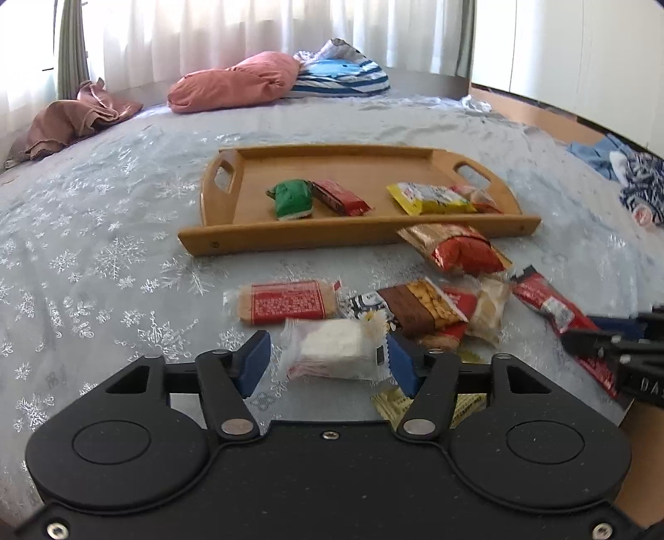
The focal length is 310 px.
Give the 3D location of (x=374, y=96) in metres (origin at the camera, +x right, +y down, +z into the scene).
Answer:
(0.193, -0.729, 1.214)

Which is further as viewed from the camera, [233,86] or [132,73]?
[132,73]

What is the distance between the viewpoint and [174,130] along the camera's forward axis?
0.696 meters

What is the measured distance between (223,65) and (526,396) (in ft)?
5.739

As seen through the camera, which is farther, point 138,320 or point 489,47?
point 489,47

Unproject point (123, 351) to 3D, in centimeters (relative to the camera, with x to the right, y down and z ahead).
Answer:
(-13.1, 5.6, 15.9)

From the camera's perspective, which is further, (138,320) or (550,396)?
(138,320)

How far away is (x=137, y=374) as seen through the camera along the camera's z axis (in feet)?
0.259

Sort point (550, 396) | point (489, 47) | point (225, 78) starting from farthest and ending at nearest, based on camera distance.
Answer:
point (489, 47) > point (225, 78) > point (550, 396)

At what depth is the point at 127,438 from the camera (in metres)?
0.047

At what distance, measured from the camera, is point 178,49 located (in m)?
1.190

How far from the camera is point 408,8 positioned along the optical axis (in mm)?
1279

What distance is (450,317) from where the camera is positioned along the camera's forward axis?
0.586 feet

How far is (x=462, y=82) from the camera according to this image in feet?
5.100

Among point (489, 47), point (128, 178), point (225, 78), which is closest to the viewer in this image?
point (128, 178)

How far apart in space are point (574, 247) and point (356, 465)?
1.235 feet

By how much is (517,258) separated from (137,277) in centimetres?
34.7

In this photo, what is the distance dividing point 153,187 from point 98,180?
0.169 metres

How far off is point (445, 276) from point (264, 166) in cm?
29.7

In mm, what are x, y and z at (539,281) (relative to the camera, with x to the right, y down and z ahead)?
(170, 15, 211)

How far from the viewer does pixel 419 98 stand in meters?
1.287

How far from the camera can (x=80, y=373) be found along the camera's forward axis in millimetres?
138

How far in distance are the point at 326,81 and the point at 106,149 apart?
0.941 m
